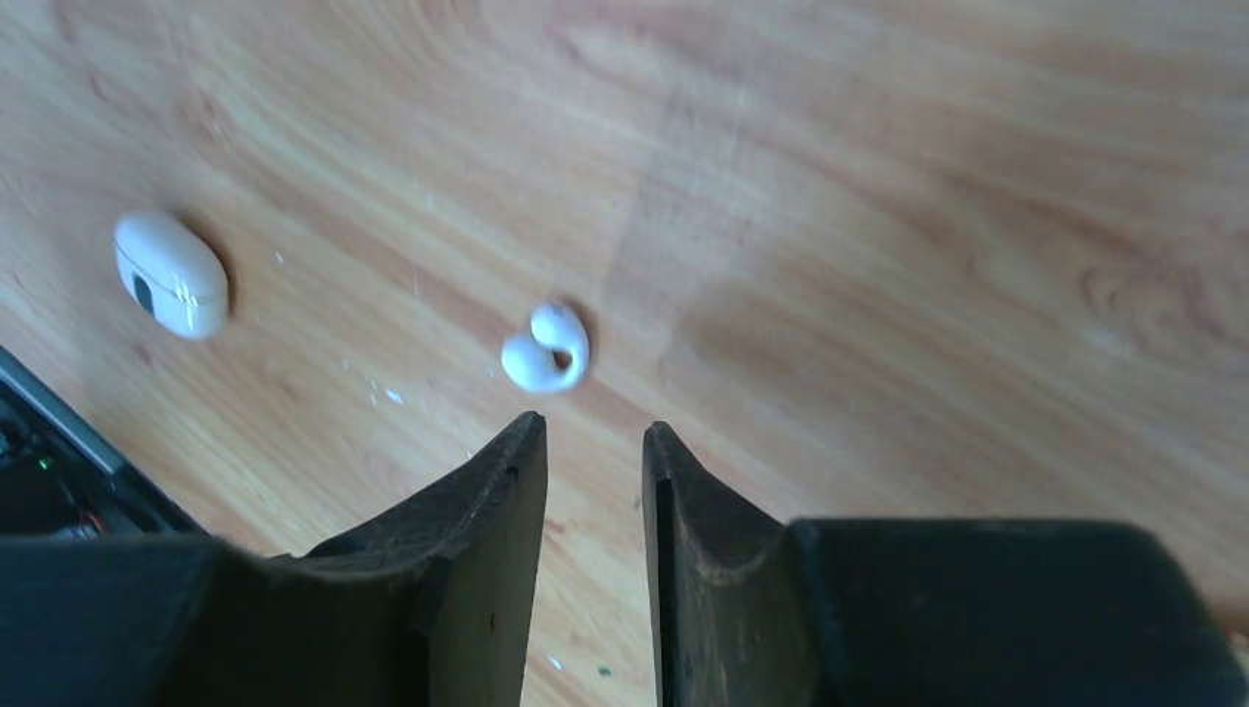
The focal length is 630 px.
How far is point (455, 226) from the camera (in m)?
0.193
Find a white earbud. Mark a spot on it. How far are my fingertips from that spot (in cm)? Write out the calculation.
Where the fingertips would meet: pixel (592, 426), depth ≈ 14.9 cm
White earbud: pixel (557, 330), depth ≈ 17.9 cm
Ahead = object depth − fingertip depth = 17.9 − 14.9 = 3.0 cm
Right of the fingertips ≈ -1.1 cm
Down from the fingertips ≈ -2.3 cm
Total distance = √(ahead² + right² + down²) = √(3.0² + (-1.1)² + (-2.3)²) = 3.9 cm
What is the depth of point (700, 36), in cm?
13.7
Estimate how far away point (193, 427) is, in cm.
34.4
